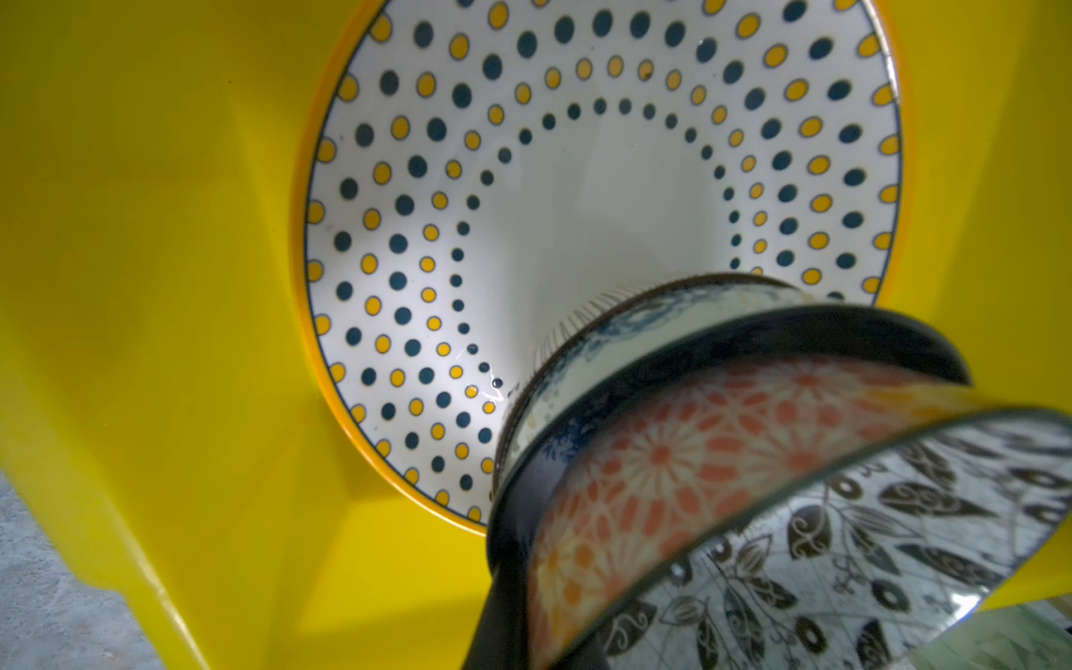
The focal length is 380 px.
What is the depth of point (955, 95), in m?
0.17
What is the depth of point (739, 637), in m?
0.12
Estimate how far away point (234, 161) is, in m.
0.14
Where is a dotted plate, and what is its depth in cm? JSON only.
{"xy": [549, 152], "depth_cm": 12.8}
